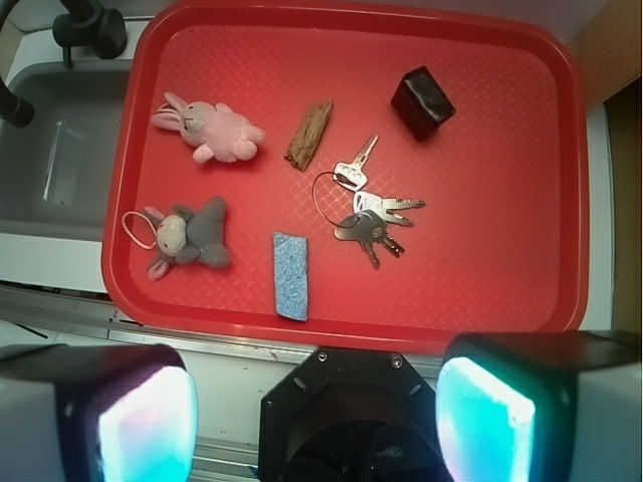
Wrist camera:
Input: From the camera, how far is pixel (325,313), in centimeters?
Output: The depth is 28.0 cm.
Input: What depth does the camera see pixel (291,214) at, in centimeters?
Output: Maybe 28.9 cm.
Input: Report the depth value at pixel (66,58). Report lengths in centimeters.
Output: Roughly 31.5 cm from the viewpoint.
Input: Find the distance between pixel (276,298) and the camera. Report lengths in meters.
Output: Somewhere near 0.264 m.
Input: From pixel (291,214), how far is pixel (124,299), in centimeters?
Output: ~16.0 cm
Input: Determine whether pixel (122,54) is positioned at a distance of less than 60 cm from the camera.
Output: Yes.
